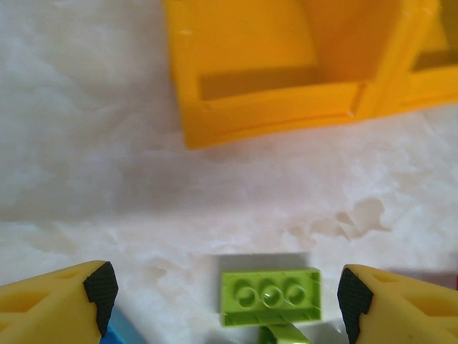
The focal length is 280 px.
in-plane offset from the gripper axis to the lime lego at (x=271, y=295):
Right 2.8 cm / down 7.3 cm.
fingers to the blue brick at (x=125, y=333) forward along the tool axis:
3.3 cm.
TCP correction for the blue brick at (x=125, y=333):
Left 5.7 cm / down 7.8 cm.
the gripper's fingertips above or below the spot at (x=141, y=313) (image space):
Above.
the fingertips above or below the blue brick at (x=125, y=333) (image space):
Above.
